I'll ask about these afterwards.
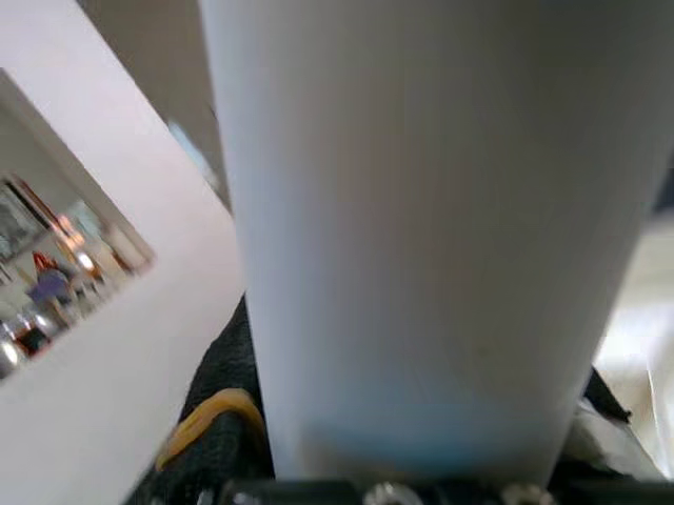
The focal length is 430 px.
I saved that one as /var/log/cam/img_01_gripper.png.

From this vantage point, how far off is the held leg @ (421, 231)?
47 millimetres

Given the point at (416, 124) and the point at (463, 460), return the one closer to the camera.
the point at (416, 124)

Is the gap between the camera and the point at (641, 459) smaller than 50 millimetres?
no

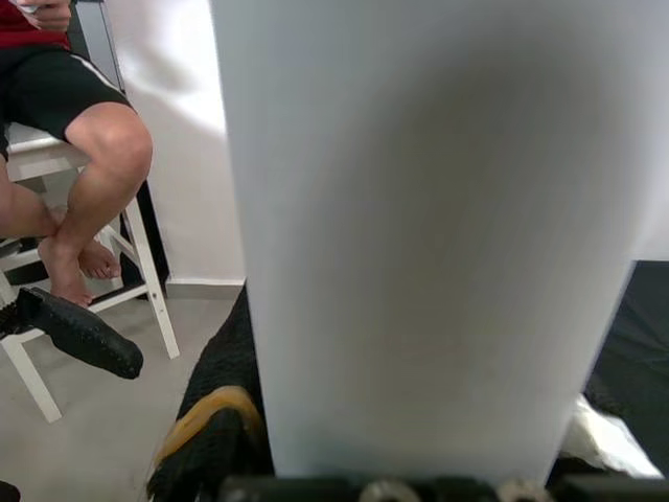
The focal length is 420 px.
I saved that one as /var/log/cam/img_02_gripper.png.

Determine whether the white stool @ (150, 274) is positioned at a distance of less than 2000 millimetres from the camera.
yes

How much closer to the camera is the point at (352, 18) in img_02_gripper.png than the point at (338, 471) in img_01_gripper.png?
27 millimetres

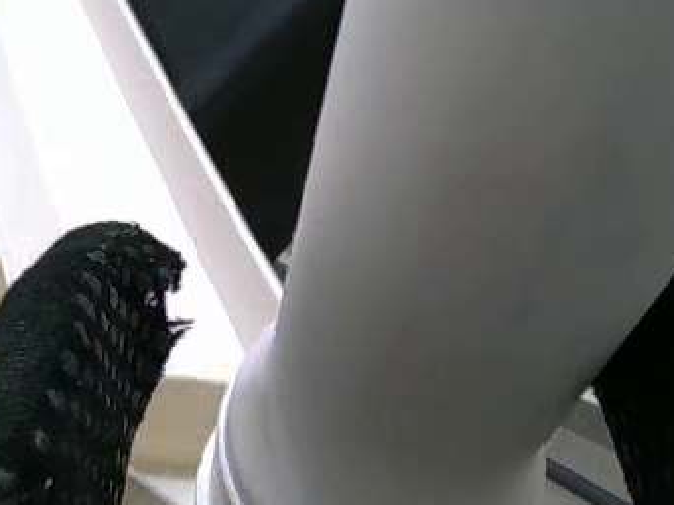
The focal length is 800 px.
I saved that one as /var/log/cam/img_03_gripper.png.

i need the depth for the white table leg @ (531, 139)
56 millimetres

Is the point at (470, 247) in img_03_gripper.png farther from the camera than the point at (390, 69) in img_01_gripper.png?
yes

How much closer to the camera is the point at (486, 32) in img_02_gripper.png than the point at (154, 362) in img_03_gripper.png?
49 millimetres

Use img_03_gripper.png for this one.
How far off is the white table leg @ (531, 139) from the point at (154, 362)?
52 millimetres

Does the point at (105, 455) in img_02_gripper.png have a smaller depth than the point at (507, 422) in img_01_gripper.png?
no

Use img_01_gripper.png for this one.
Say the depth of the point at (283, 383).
65 millimetres

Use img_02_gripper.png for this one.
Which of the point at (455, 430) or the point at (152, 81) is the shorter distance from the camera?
the point at (455, 430)

